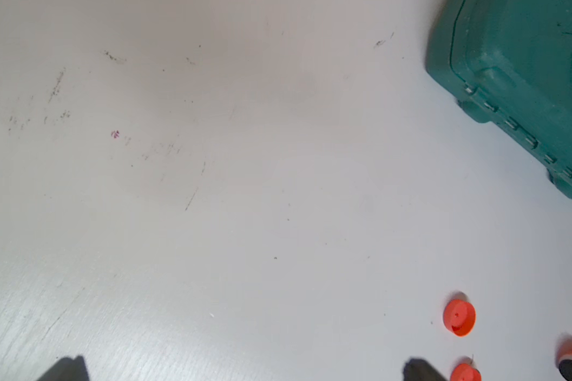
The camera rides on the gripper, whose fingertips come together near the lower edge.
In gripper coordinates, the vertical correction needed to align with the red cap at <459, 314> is 14.4 centimetres down.
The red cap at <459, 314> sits 27.5 centimetres from the gripper's fingertips.
